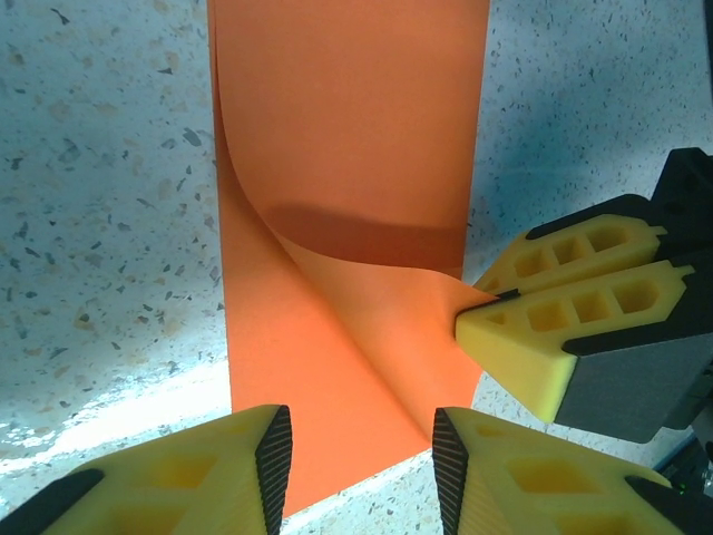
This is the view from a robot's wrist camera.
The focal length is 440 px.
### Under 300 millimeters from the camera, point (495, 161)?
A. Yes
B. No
A

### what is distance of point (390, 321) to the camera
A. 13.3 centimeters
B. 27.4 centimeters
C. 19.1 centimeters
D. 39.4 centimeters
A

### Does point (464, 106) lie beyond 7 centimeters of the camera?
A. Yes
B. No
A

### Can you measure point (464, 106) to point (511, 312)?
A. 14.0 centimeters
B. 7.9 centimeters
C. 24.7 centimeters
B

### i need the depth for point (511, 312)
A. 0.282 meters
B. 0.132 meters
B

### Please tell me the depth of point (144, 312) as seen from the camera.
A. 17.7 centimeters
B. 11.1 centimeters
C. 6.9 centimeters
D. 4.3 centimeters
B

